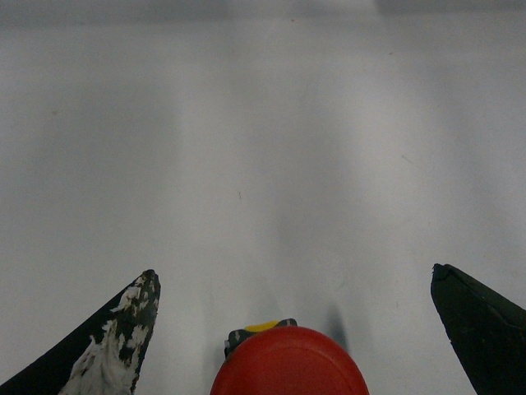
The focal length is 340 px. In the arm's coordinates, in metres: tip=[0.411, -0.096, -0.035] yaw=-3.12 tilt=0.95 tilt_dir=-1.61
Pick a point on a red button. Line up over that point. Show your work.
Red button: at (283, 360)
Where the gripper would land: (285, 300)
Error right in the picture: about -0.007 m
Error up in the picture: about -0.022 m
Picture right, in the arm's axes = (cos(yaw), sin(yaw)) = (cos(-3.12), sin(-3.12)) = (-1.000, -0.022)
Picture up, in the arm's axes = (-sin(yaw), cos(yaw)) = (0.022, -1.000)
Move = error right * picture right + error up * picture up = -0.007 * (-1.000, -0.022) + (-0.022) * (0.022, -1.000) = (0.007, 0.022) m
Target = tip + move = (0.411, -0.096) + (0.007, 0.022) = (0.418, -0.074) m
Distance to move = sqrt(0.007^2 + 0.022^2) = 0.023 m
Already lined up (within 0.02 m)? 0.023 >= 0.02, so no
